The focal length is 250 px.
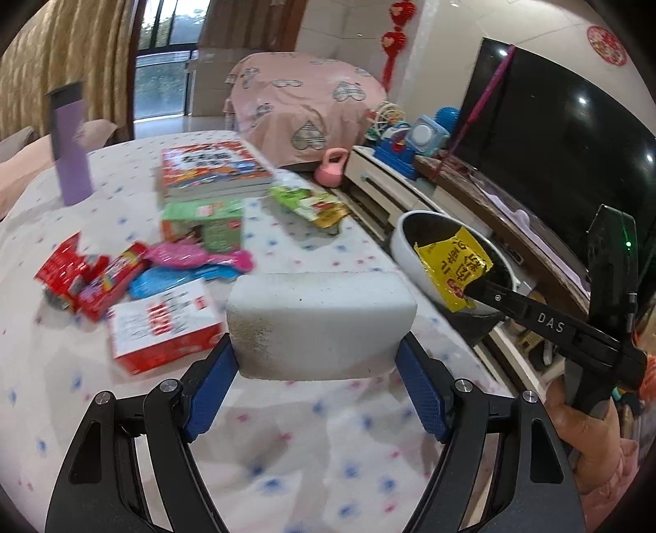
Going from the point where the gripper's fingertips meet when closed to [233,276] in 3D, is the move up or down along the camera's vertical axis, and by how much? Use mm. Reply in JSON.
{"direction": "up", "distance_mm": 28}

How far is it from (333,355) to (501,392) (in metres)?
0.228

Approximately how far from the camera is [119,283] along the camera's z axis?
6.78 inches

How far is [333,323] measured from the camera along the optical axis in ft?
0.312

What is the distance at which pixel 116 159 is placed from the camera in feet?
1.214

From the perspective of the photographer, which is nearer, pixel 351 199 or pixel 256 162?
pixel 256 162

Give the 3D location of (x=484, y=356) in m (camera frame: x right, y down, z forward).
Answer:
(0.693, 0.356, 0.819)

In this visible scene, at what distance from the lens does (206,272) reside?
222mm

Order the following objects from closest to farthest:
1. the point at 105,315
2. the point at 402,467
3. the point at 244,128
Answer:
the point at 402,467, the point at 105,315, the point at 244,128

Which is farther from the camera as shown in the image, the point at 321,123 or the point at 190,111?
the point at 190,111

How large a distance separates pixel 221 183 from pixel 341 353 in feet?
0.963

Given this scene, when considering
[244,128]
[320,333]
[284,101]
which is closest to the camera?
[320,333]

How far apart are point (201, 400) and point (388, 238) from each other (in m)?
0.337

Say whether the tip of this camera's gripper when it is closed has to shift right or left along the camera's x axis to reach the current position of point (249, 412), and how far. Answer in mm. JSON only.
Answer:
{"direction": "left", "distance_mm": 44}

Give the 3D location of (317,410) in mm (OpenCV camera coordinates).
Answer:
(2, 99, 158)

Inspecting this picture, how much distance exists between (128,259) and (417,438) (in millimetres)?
289

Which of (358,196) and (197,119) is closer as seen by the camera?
(358,196)

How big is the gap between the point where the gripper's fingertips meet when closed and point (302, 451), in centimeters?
8.6

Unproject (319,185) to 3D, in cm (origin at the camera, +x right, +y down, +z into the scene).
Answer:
(2.6, -52.9, 155.3)

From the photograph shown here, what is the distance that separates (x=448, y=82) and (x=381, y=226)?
3.335ft

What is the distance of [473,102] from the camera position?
793 millimetres

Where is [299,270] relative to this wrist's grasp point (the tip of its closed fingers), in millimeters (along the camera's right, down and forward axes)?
(-16, -33, 130)

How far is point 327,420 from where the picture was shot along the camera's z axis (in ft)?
0.506

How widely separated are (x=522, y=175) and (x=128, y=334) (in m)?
1.265

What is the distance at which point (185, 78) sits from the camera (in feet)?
7.515

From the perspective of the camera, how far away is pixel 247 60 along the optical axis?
144.3 centimetres

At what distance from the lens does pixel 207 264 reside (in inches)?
8.93
